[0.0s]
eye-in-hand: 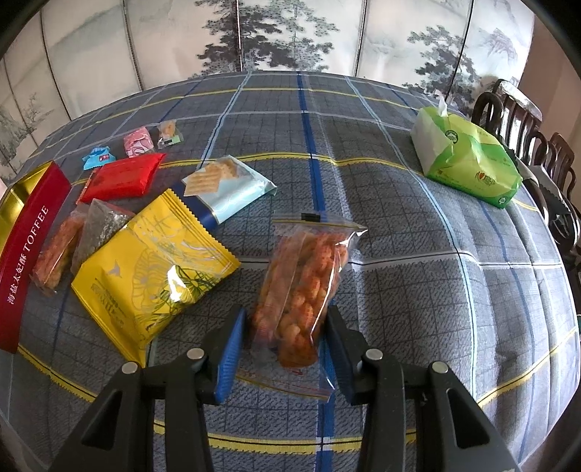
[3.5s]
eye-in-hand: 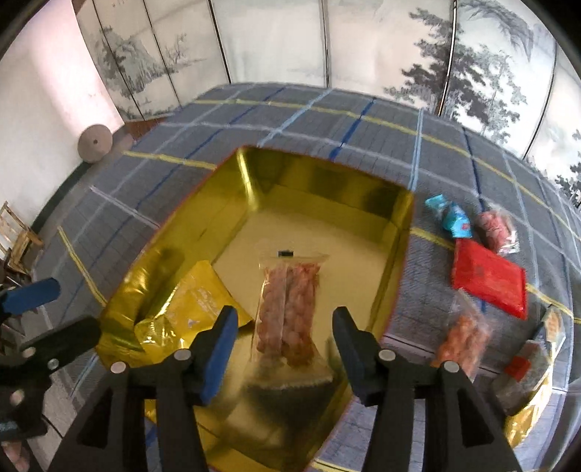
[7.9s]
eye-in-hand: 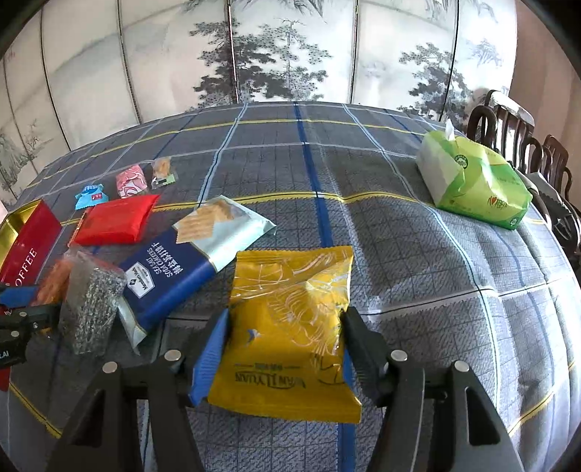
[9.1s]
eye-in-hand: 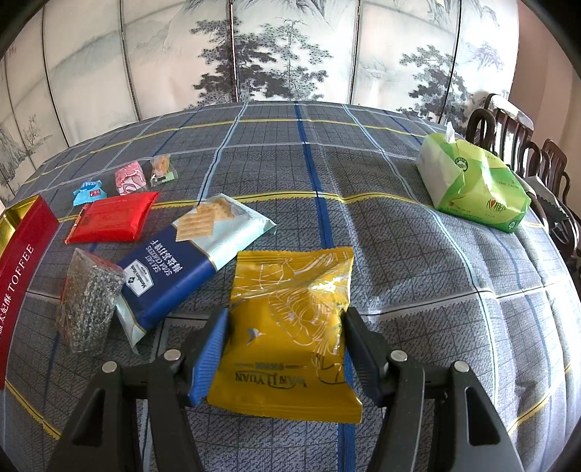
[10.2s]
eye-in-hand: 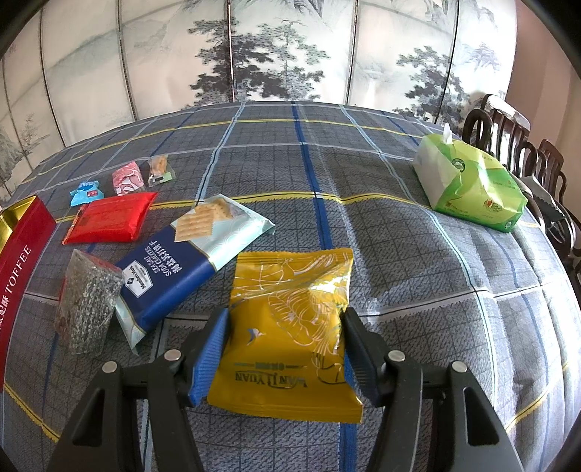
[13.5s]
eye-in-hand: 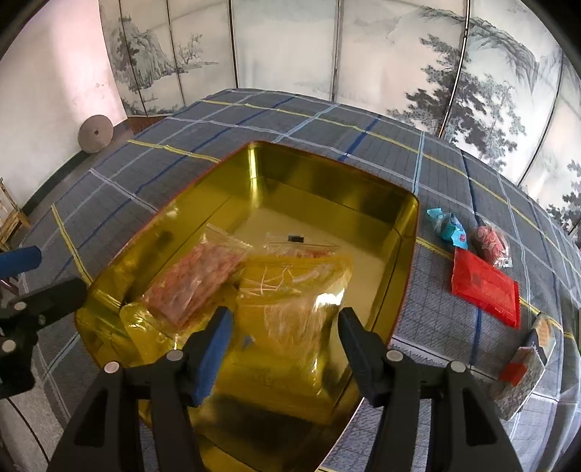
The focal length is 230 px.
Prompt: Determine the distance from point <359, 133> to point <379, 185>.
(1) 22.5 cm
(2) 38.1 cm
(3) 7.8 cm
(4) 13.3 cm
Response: 1

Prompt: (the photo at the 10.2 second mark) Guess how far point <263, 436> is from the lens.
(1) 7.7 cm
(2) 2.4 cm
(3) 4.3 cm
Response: 1

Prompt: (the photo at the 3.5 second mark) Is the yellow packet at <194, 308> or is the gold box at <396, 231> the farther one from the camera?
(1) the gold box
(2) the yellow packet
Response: 1

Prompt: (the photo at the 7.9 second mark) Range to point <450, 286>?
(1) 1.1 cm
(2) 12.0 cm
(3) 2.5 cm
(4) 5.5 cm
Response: 2

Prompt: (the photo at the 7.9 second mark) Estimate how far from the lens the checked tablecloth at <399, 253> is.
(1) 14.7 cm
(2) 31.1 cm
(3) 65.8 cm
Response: 1

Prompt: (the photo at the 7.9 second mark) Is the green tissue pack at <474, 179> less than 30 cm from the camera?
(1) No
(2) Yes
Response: 2

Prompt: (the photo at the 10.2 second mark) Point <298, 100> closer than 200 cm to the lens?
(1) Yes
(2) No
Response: 1

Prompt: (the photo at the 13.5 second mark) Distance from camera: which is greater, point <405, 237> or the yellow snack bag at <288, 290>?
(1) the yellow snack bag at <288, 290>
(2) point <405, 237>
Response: 2

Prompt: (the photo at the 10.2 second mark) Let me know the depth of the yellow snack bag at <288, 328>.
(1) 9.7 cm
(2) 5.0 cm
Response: 1

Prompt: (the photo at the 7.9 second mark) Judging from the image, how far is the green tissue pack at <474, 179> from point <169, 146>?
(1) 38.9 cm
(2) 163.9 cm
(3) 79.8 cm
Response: 1

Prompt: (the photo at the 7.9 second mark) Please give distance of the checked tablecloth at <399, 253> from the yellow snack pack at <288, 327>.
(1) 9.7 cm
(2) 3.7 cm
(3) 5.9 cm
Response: 1

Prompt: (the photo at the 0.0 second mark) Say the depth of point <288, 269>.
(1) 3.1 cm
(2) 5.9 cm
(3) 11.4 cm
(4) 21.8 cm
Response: 3

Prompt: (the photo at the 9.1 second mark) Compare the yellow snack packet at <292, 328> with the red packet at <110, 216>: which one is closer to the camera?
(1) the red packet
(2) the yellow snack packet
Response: 2

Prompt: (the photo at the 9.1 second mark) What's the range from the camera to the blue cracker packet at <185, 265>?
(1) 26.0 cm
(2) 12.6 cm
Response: 2

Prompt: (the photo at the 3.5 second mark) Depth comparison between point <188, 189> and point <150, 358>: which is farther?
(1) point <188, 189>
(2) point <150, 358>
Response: 1

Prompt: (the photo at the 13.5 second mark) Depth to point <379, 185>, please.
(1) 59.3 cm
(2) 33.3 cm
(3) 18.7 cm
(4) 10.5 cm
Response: 3

